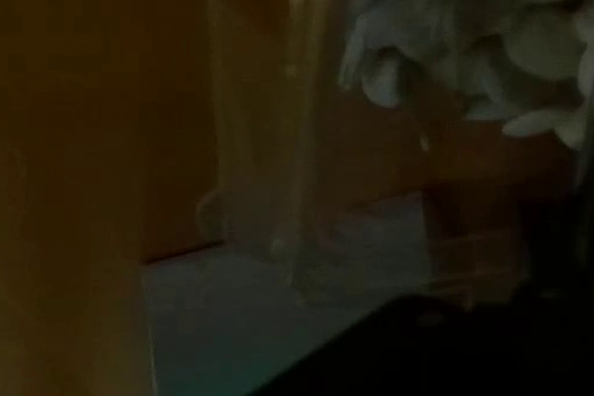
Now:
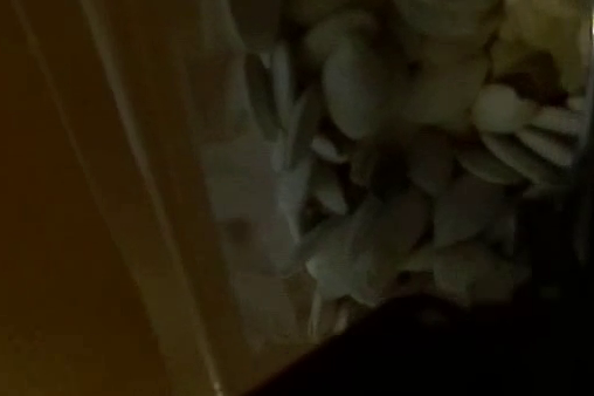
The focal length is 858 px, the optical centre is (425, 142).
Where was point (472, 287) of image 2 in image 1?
[511, 193]
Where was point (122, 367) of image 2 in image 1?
[69, 163]
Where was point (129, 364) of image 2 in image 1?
[77, 162]
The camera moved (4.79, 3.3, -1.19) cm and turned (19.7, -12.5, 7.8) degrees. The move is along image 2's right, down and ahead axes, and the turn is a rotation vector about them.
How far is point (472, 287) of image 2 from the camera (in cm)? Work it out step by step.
Match in image 1: (511, 193)
Lens distortion: small
With the camera's turn undone = (511, 193) rotated by (-19.7, 12.5, -7.8) degrees = (754, 491)
Shift in x = 754 − 472 = 282 px
Pixels from centre = 754 − 425 = 329 px
Depth = (focal length × move right − pixels from centre × move ahead) ÷ shift = (858 × 4.79 − 329 × (-1.19)) ÷ 282 = (4109.82 − (-391.51)) ÷ 282 = 4501.33 ÷ 282 = 16.0 cm
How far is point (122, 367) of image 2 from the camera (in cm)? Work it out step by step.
Match in image 1: (69, 163)
Lens distortion: small
With the camera's turn undone = (69, 163) rotated by (-19.7, 12.5, -7.8) degrees = (282, 499)
Shift in x = 282 − 122 = 160 px
Pixels from centre = 282 − 425 = -143 px
Depth = (focal length × move right − pixels from centre × move ahead) ÷ shift = (858 × 4.79 − (-143) × (-1.19)) ÷ 160 = (4109.82 − 170.17) ÷ 160 = 3939.65 ÷ 160 = 24.6 cm
